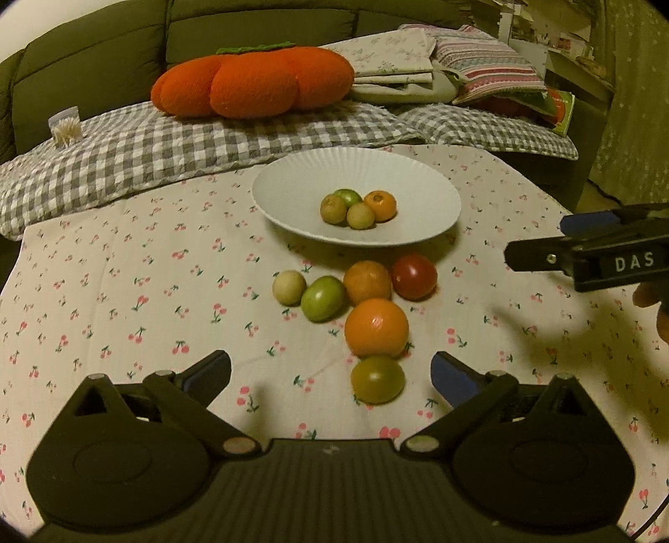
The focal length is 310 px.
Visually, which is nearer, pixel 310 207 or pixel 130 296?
pixel 130 296

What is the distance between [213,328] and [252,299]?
38 millimetres

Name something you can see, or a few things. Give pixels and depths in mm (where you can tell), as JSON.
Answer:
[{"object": "red tomato", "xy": [413, 276], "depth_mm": 233}, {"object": "small orange", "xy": [380, 204], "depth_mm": 299}, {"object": "toothpick box", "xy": [66, 126]}, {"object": "white ribbed plate", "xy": [288, 187], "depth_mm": 323}, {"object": "cherry-print cloth", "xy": [125, 292], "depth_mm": 237}, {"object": "orange pumpkin cushion", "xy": [251, 81], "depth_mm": 355}]

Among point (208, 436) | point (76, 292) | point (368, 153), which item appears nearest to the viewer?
point (208, 436)

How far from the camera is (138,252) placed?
0.908ft

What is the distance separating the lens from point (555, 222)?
1.132ft

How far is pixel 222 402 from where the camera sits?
0.575 ft

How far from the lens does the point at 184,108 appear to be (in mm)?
378

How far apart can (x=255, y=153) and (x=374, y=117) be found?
0.754ft

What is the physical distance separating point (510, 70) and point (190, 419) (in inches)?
34.64

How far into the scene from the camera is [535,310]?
23.5 centimetres

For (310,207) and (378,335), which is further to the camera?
(310,207)

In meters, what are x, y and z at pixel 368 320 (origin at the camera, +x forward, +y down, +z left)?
(0.186, 0.024, -0.023)

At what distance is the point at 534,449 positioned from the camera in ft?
0.163

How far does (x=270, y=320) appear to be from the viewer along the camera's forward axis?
22.2 cm

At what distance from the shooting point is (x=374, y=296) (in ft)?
0.732

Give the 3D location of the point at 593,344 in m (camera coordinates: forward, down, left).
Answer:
(0.204, 0.058, -0.239)

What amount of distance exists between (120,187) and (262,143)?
212mm
